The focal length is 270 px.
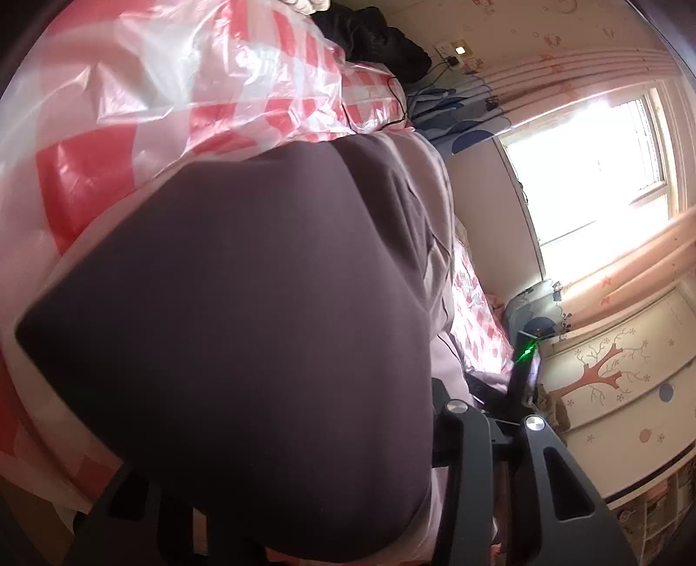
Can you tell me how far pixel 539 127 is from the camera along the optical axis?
3.066 ft

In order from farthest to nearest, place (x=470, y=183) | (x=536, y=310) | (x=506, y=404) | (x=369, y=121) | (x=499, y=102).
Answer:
(x=536, y=310), (x=470, y=183), (x=499, y=102), (x=369, y=121), (x=506, y=404)

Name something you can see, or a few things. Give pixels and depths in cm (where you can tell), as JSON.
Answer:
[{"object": "bright window", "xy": [587, 165]}, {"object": "green light", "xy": [529, 349], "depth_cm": 25.6}]

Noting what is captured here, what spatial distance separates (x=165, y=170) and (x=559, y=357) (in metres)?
2.348

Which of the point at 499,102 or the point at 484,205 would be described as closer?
the point at 499,102

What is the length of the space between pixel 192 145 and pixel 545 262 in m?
1.771

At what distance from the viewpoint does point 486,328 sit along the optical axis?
1.027 meters

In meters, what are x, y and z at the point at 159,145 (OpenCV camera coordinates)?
(-0.107, -0.083, 0.105)

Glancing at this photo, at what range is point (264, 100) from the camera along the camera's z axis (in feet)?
0.638

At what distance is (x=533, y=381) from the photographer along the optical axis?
24.3 centimetres

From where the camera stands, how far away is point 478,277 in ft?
4.552

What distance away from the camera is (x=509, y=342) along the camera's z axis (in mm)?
1319

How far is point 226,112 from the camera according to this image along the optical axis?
0.152 meters

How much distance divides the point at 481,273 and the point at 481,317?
17.67 inches

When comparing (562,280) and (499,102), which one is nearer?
(499,102)

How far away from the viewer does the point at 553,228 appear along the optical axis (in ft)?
4.130

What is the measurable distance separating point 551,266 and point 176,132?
181.1cm

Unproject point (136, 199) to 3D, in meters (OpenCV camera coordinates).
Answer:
(-0.098, -0.043, 0.088)
